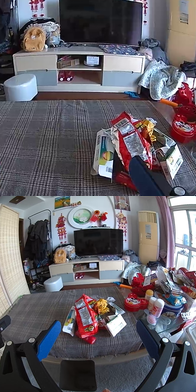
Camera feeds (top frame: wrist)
The z-distance from the camera to the red bag @ (132, 142) is 16.1 inches.
The camera is separated from pixel (66, 153) by 18.2 inches.
Comparing pixel (118, 194) and pixel (109, 24), the more distant object is pixel (109, 24).
